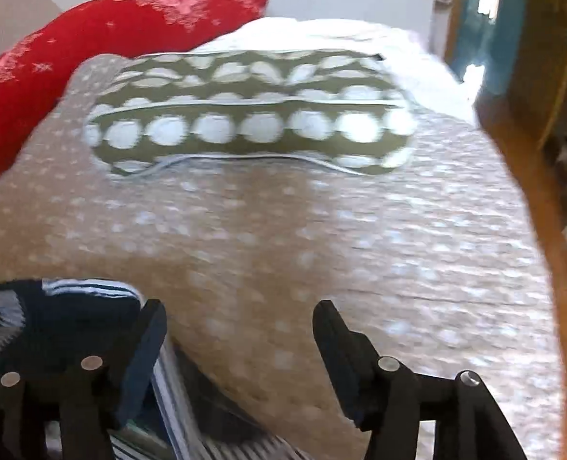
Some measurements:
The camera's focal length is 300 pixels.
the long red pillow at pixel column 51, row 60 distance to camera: 345 mm
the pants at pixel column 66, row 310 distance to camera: 194 mm
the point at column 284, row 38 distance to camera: 760 mm
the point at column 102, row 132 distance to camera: 275 mm
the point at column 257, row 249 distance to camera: 270 mm
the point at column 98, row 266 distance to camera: 246 mm
